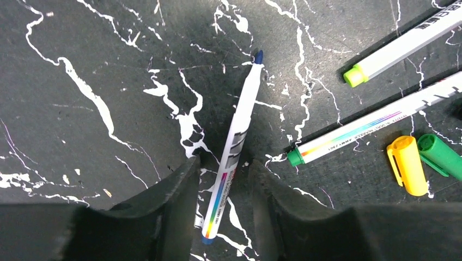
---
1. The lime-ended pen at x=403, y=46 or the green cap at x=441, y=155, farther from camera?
the green cap
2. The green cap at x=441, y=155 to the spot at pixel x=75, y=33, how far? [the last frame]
0.211 meters
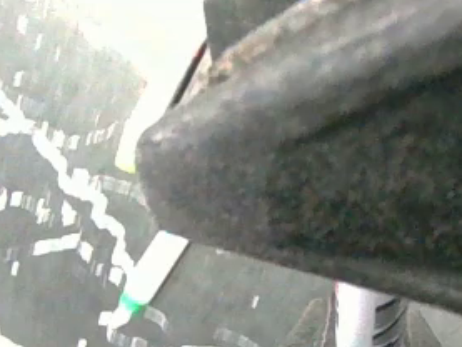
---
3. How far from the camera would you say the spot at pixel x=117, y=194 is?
0.288 meters
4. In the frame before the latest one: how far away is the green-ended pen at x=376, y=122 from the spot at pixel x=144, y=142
0.135 meters
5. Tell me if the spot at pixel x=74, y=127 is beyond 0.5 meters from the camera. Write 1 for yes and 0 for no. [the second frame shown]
0
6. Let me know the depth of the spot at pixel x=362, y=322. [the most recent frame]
0.105 meters
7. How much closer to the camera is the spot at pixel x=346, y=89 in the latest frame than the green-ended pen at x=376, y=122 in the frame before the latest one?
0.082 meters
